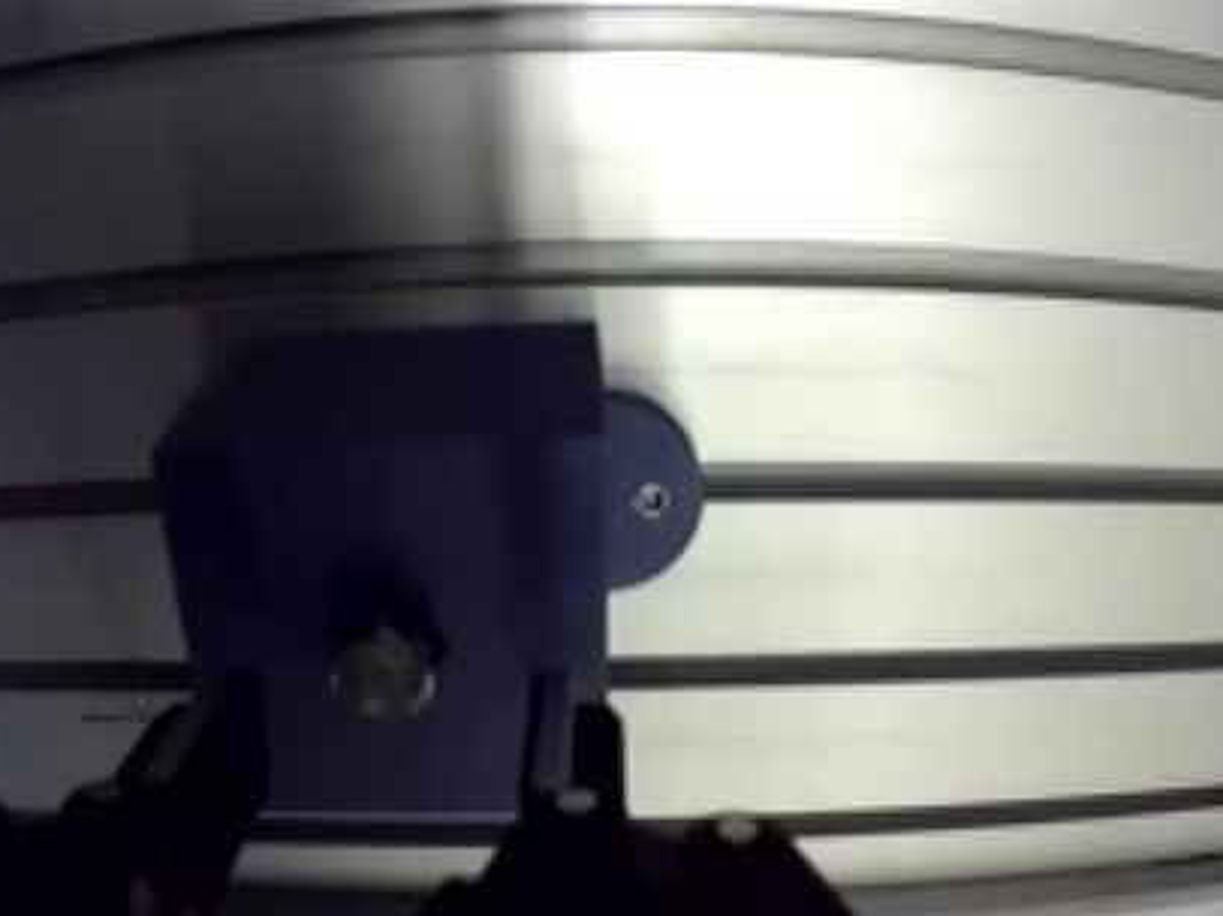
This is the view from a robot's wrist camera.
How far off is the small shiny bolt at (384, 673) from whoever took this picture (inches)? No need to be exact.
7
